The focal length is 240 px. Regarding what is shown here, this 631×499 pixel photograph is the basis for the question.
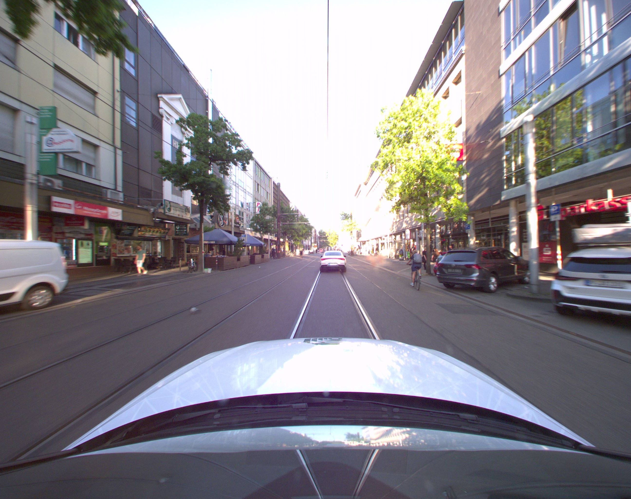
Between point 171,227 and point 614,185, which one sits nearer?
point 614,185

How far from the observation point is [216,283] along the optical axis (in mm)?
11144

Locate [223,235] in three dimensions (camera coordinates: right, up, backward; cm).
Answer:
(-824, 103, -2011)

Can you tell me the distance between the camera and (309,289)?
903cm

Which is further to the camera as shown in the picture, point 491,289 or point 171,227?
point 171,227

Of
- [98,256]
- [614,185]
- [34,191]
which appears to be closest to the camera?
[34,191]

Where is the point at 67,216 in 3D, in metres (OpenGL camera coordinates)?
(-11.63, 1.41, -10.86)

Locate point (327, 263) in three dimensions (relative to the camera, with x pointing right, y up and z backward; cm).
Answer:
(49, -99, -1521)

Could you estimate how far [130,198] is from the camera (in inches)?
600

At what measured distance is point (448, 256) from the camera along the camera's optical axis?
30.8ft

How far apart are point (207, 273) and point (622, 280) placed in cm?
1712

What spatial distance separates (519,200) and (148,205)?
23.8 metres

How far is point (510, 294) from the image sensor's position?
7744 mm

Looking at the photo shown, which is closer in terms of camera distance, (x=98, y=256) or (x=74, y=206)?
(x=74, y=206)

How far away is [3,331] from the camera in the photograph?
466cm

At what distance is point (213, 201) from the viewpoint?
1855 centimetres

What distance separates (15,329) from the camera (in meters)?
4.75

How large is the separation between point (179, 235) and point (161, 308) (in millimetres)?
13617

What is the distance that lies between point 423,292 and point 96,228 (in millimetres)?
17405

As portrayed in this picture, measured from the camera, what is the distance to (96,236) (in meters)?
13.4

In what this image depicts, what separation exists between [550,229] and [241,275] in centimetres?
1845

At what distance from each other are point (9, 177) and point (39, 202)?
12.0 ft

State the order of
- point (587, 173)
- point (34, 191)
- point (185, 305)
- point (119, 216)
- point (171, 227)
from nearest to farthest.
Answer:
1. point (185, 305)
2. point (34, 191)
3. point (587, 173)
4. point (119, 216)
5. point (171, 227)
